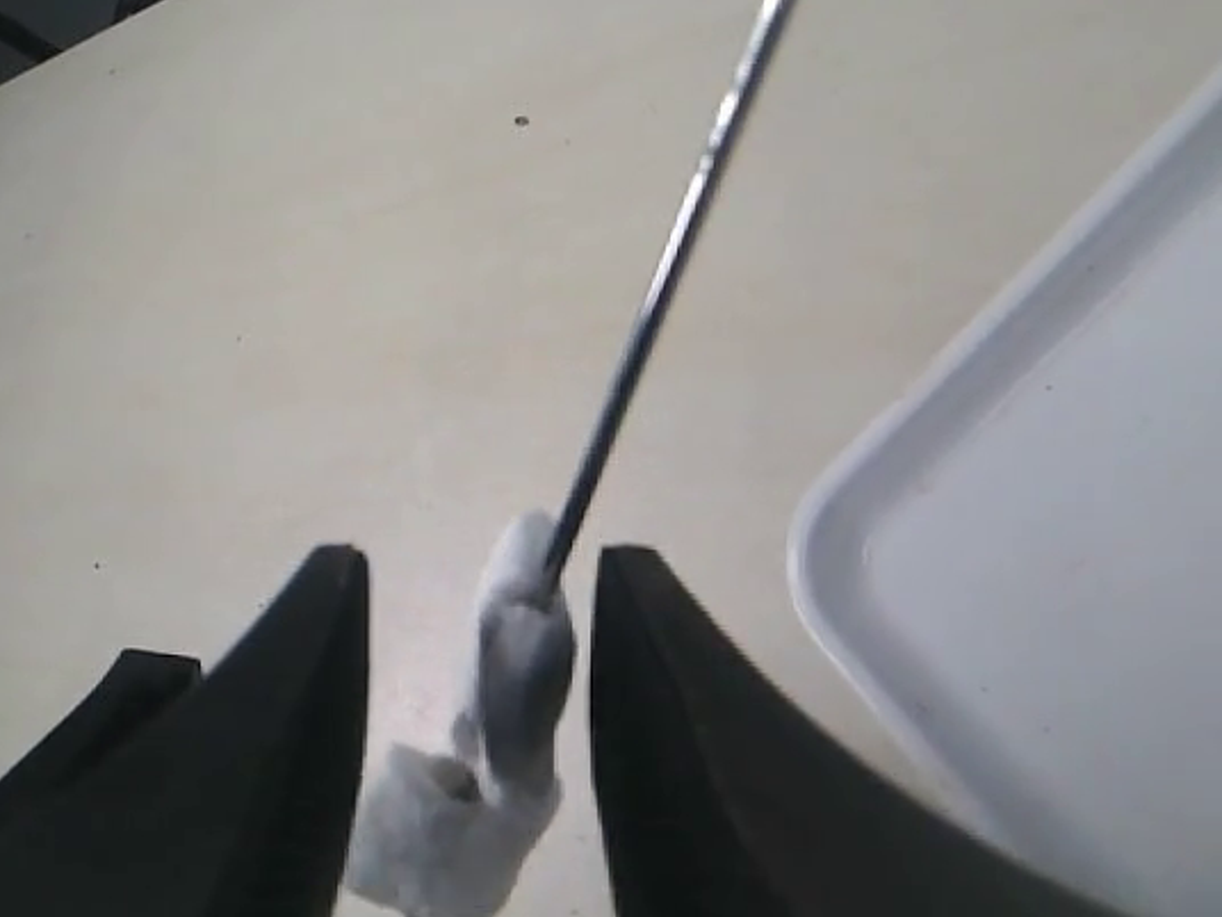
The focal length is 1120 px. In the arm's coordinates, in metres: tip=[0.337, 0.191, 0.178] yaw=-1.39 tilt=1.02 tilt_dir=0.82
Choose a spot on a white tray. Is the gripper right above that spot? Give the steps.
White tray: at (1006, 557)
Going straight down, the gripper lands at: (1083, 724)
Offset right in the image ≈ -0.010 m
Offset up in the image ≈ 0.038 m
Image right, in the arm's axes = (cos(yaw), sin(yaw)) = (cos(-1.39), sin(-1.39)) = (0.180, -0.984)
Image up, in the arm's axes = (-sin(yaw), cos(yaw)) = (0.984, 0.180)
Move = offset right · image right + offset up · image up = -0.010 · (0.180, -0.984) + 0.038 · (0.984, 0.180) = (0.036, 0.017) m
Goal = tip + move = (0.337, 0.191) + (0.036, 0.017) = (0.373, 0.208) m
Distance to move = √(0.036² + 0.017²) = 0.040 m
Lined up (within 0.02 m)? 0.040 ≥ 0.02, so no
